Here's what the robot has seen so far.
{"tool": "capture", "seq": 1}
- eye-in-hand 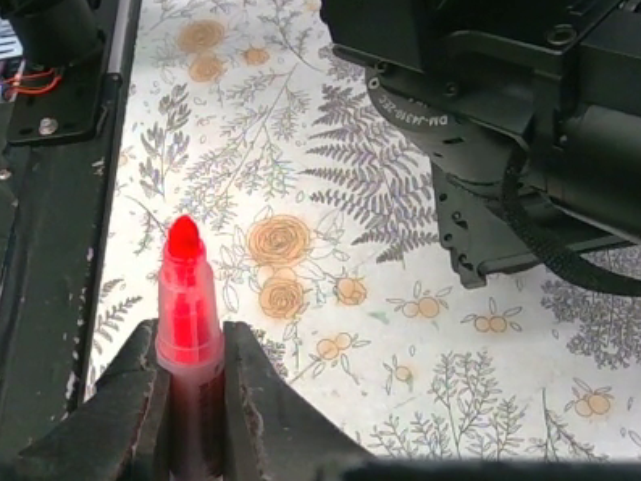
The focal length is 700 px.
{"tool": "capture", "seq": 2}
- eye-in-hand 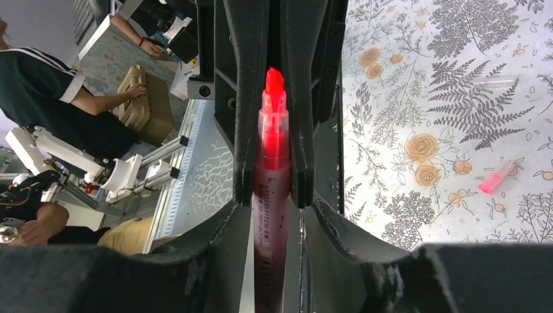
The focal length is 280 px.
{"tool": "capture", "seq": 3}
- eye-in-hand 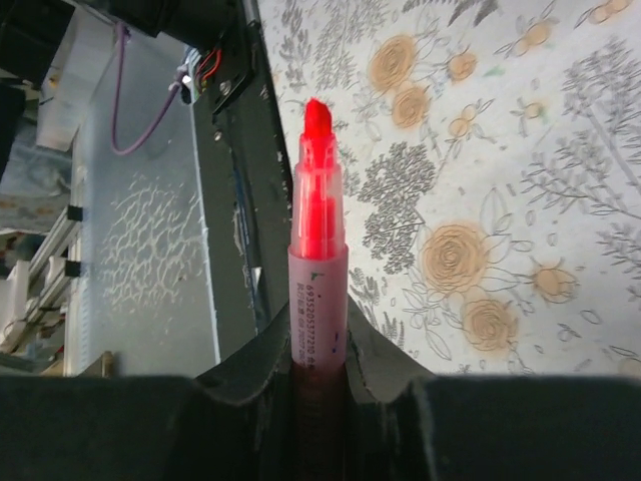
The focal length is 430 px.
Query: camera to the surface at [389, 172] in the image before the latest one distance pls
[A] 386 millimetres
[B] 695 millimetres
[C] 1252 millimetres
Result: [A] 386 millimetres
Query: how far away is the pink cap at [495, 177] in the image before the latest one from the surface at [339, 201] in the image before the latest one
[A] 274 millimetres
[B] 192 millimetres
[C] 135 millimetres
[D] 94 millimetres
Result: [B] 192 millimetres
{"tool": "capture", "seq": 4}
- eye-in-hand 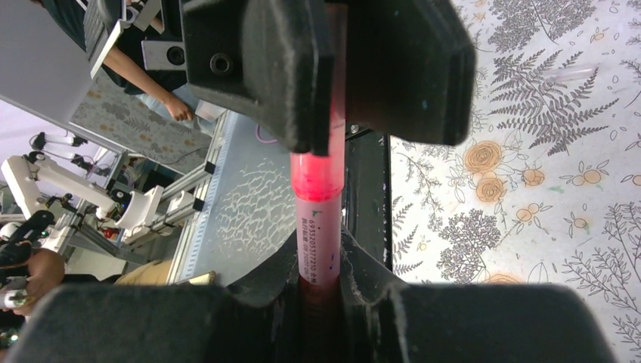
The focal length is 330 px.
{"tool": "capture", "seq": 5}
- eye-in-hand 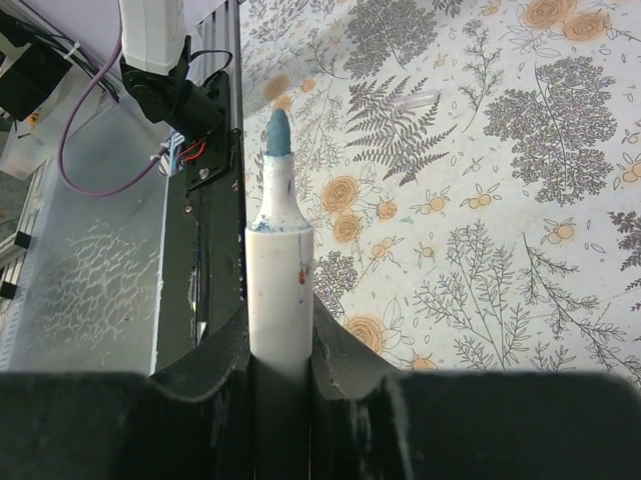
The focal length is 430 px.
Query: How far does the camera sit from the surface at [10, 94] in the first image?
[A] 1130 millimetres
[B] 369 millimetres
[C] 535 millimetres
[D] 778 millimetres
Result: [C] 535 millimetres
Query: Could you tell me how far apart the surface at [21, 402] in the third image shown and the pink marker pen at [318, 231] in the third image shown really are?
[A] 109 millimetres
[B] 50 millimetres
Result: [B] 50 millimetres
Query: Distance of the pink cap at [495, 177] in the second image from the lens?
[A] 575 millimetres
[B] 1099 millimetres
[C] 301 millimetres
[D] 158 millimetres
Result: [C] 301 millimetres
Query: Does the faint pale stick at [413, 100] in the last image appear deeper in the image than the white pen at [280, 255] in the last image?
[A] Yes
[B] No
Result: [A] Yes
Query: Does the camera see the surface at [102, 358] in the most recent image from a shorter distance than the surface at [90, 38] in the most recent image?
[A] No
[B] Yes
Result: [B] Yes
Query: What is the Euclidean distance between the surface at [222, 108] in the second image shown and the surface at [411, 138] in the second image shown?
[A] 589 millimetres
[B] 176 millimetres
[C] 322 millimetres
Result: [C] 322 millimetres
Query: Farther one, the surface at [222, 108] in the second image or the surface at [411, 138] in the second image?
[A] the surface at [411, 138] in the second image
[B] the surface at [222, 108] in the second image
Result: [A] the surface at [411, 138] in the second image
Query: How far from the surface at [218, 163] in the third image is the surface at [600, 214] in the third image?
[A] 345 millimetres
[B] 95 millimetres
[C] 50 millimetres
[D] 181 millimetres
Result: [A] 345 millimetres
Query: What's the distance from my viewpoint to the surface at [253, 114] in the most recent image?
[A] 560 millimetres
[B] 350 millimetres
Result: [A] 560 millimetres
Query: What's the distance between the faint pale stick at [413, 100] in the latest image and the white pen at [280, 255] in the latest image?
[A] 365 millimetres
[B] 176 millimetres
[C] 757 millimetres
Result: [A] 365 millimetres
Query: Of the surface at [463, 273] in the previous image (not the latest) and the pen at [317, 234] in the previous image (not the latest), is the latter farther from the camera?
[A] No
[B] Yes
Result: [A] No
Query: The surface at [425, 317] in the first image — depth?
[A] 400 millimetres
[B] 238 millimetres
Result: [A] 400 millimetres
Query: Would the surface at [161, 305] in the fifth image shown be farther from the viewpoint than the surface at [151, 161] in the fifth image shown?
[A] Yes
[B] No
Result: [B] No
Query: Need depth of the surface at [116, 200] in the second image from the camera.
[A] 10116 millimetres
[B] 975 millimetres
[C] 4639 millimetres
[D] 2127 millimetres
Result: [B] 975 millimetres
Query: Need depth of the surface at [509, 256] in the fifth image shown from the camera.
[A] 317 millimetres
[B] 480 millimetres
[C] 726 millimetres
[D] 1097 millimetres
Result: [A] 317 millimetres
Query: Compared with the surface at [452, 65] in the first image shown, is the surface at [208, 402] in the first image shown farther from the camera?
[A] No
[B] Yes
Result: [A] No
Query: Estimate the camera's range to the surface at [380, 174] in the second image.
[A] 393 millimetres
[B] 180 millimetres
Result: [A] 393 millimetres
